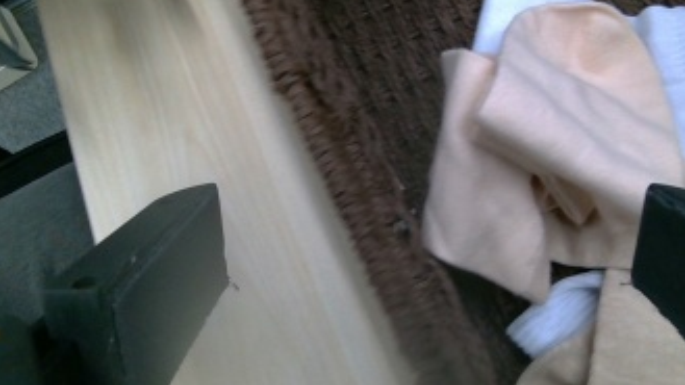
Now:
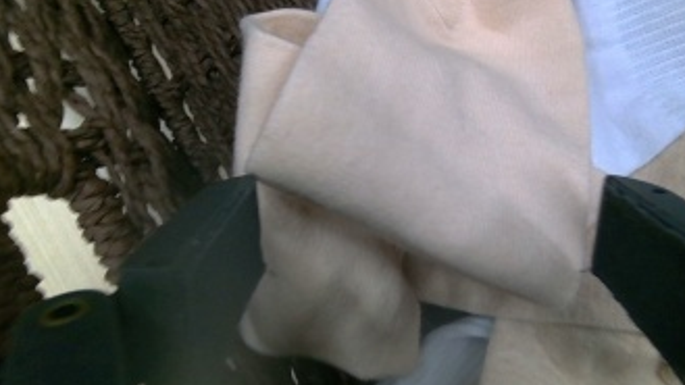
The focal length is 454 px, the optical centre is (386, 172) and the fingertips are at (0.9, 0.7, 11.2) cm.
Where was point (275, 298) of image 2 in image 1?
[461, 220]
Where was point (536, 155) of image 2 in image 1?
[642, 135]
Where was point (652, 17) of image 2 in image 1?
out of view
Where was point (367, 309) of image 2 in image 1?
[519, 239]
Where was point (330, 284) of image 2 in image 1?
[496, 218]
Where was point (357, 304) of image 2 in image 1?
[513, 236]
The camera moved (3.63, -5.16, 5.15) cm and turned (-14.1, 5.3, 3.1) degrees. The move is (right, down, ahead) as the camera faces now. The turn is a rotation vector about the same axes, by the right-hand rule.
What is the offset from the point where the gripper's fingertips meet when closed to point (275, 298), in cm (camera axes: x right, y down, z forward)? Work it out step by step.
Same point in image 1: (461, 220)
Lens distortion: small
Without the rotation = (461, 220) rotated by (14.1, -5.3, -3.1) degrees = (418, 105)
Disparity in y = 105 − 298 = -193 px
Pixels from centre = 105 − 172 = -67 px
Depth = (focal length × move down − pixels from centre × move ahead) / disparity = (454 × (-5.16) − (-67) × 5.15) / (-193) = (-2342.64 − (-345.05)) / (-193) = -1997.59 / (-193) = 10.4 cm
Right of the camera = (x − centre x) × depth / focal length = (275 − 386) × 10.4 / 454 = -2.5 cm
Down from the camera = (y − centre y) × depth / focal length = (298 − 172) × 10.4 / 454 = 2.9 cm
Offset = (right, down, depth) − fingertips = (-2.5, 2.9, 10.4) − (0.9, 0.7, 11.2) = (-3.4, 2.2, -0.8) cm
Between the fingers? no
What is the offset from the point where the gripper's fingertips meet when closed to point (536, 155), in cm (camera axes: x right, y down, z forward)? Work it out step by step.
Same point in image 1: (642, 135)
Lens distortion: small
Without the rotation = (642, 135) rotated by (14.1, -5.3, -3.1) degrees = (596, 9)
Disparity in y = 9 − 155 = -146 px
Pixels from centre = 9 − 172 = -163 px
Depth = (focal length × move down − pixels from centre × move ahead) / disparity = (454 × (-5.16) − (-163) × 5.15) / (-146) = (-2342.64 − (-839.45)) / (-146) = -1503.19 / (-146) = 10.3 cm
Right of the camera = (x − centre x) × depth / focal length = (536 − 386) × 10.3 / 454 = 3.4 cm
Down from the camera = (y − centre y) × depth / focal length = (155 − 172) × 10.3 / 454 = -0.4 cm
Offset = (right, down, depth) − fingertips = (3.4, -0.4, 10.3) − (0.9, 0.7, 11.2) = (2.5, -1.1, -0.9) cm
Between the fingers? maybe
